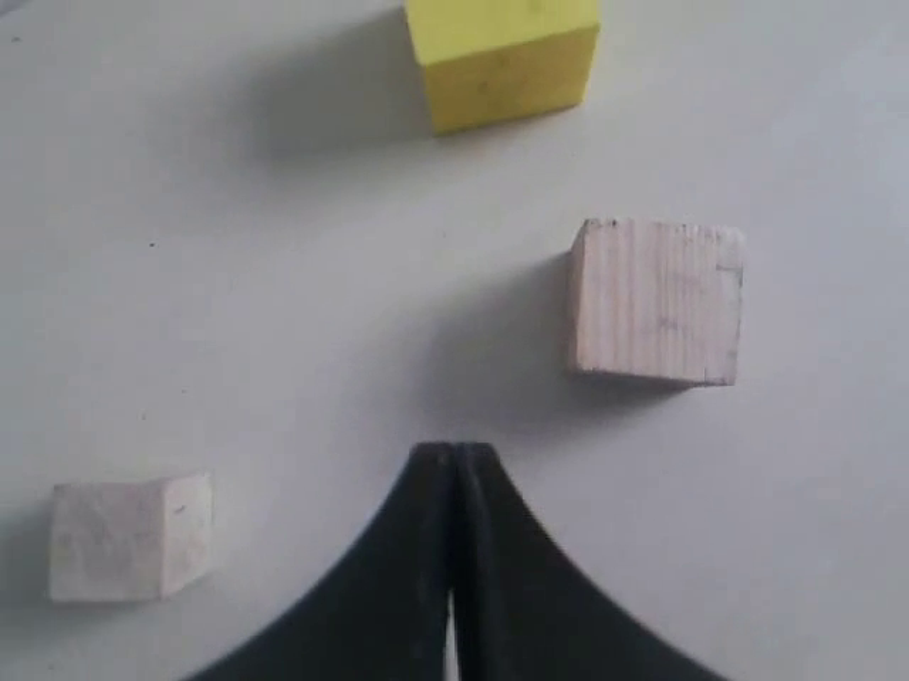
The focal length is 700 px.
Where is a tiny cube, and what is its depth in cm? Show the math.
Pixel: (655, 312)
Opposite edges: (650, 377), (659, 223)
Apparent size = sqrt((659 - 650)^2 + (377 - 223)^2) = 154 px
Actual size: about 4.9 cm
Depth = focal length * actual size / apparent size = 700 * 4.9 / 154 = 22.3 cm
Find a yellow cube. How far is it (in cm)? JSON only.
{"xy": [500, 60], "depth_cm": 23.1}
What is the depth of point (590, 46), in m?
0.23
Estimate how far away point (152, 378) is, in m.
0.28
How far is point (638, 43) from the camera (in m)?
0.28
